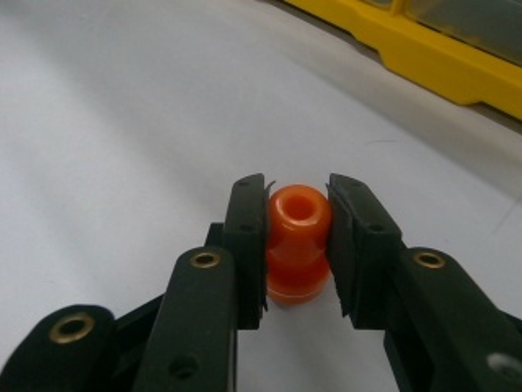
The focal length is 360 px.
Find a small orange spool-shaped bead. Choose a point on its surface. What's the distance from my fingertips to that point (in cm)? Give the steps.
Where the fingertips would meet: pixel (296, 216), depth ~ 11.2 cm
Small orange spool-shaped bead: pixel (299, 206), depth ~ 9.9 cm
Forward = object depth - fingertip depth = 9.9 - 11.2 = -1.3 cm
Right of the fingertips ~ 0.0 cm
Down from the fingertips ~ -0.4 cm
Total distance = sqrt(forward**2 + right**2 + down**2) = sqrt((-1.3)**2 + 0.0**2 + (-0.4)**2) = 1.4 cm
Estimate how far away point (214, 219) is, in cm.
14.2
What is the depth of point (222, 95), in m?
0.193
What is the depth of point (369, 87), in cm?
20.3
